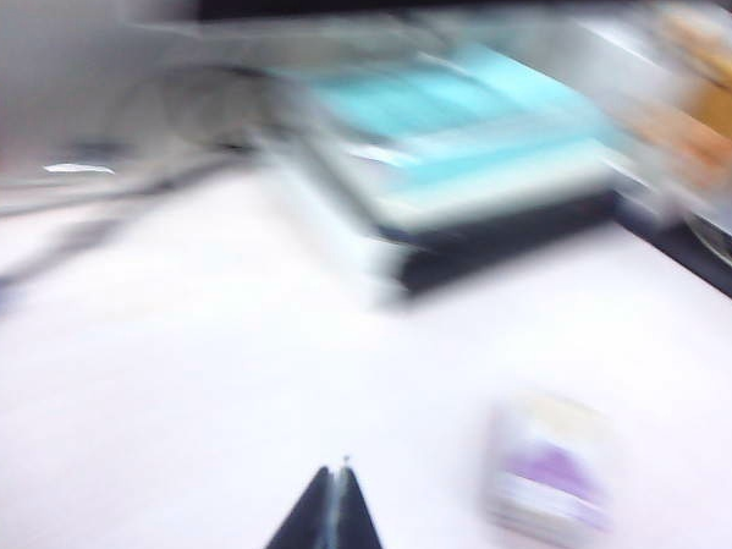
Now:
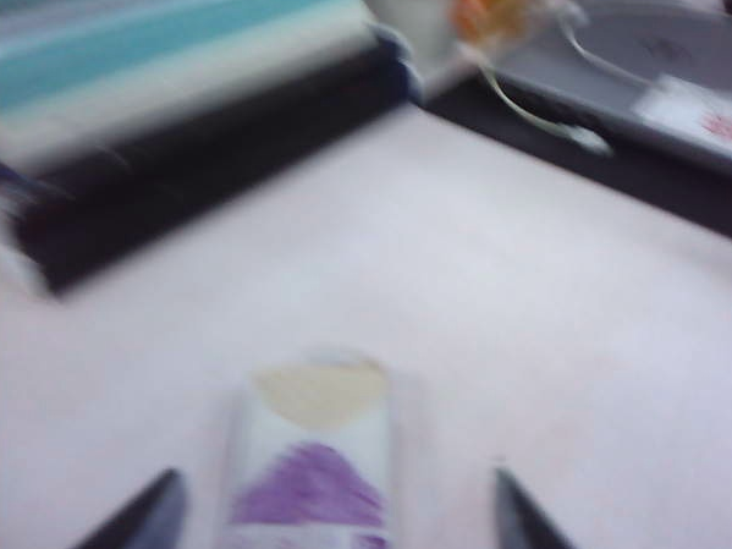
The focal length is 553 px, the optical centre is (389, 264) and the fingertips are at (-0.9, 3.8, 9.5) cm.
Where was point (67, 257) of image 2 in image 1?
[413, 287]
